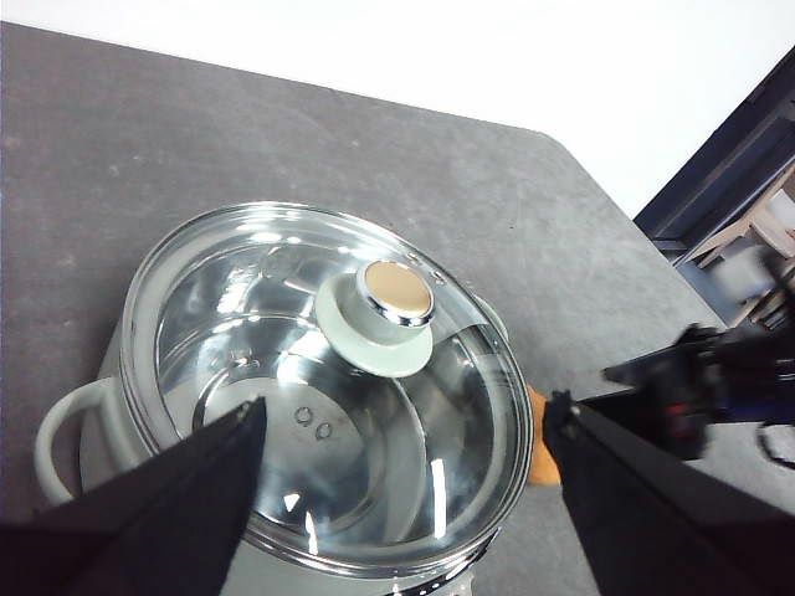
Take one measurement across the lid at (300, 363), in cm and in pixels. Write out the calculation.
True span ~ 23.8 cm
Edges: (165, 239), (490, 536)
Span in the image = sqrt((490 - 165)**2 + (536 - 239)**2) = 440 px
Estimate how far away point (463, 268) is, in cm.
69.1
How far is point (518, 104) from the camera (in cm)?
104.1
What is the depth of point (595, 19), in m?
0.95
